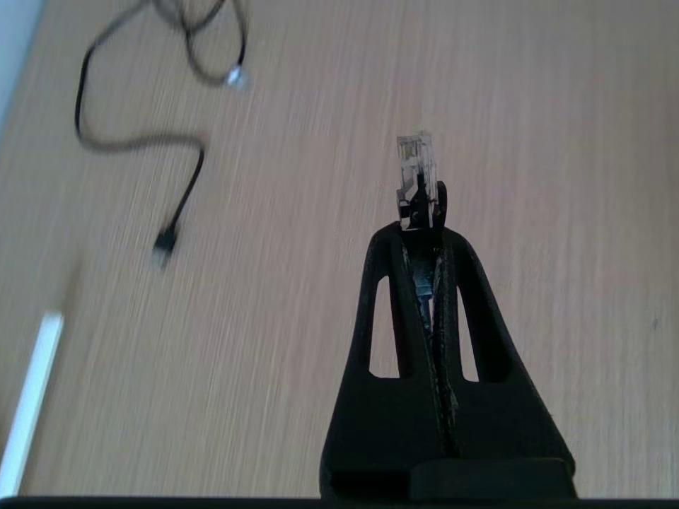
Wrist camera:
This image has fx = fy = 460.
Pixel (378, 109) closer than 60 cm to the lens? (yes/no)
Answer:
yes
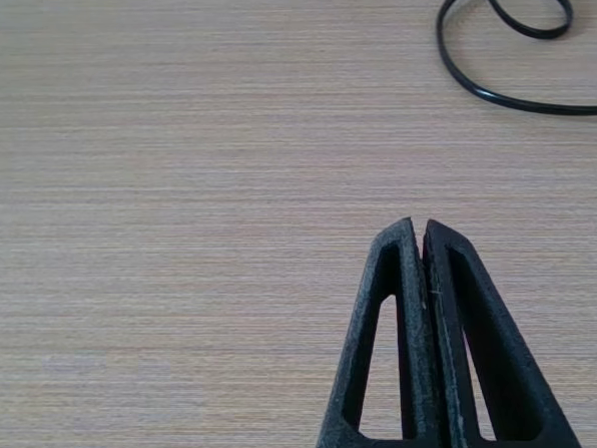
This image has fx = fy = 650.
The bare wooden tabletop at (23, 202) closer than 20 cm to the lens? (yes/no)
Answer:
no
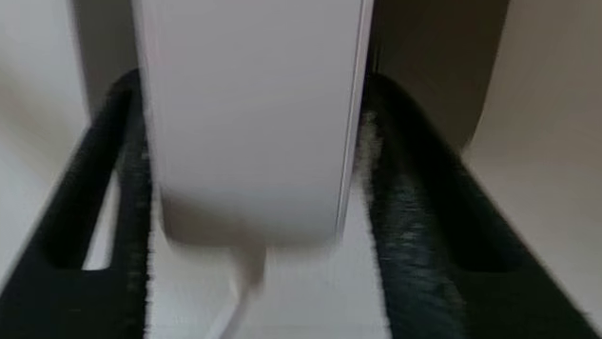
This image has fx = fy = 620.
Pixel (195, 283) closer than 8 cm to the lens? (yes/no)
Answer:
no
